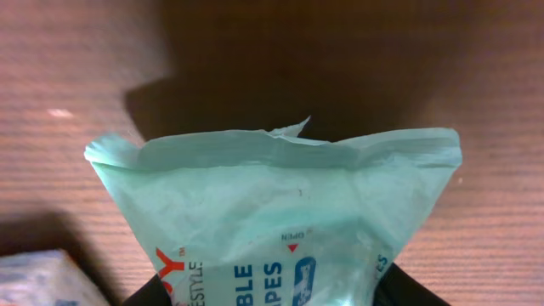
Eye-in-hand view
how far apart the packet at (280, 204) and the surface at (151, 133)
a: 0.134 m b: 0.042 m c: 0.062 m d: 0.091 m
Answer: b
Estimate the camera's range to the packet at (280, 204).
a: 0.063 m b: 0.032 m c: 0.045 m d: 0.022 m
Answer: a
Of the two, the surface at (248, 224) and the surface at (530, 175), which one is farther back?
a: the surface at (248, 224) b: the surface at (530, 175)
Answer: b
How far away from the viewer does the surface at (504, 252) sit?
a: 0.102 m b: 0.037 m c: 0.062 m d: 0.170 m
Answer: a
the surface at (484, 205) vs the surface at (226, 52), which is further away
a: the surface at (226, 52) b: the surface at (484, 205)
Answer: b
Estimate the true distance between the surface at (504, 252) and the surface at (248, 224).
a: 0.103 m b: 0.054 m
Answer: a
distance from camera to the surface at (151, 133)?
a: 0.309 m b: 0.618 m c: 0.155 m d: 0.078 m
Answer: d
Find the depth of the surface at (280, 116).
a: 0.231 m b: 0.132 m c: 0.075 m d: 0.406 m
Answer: c
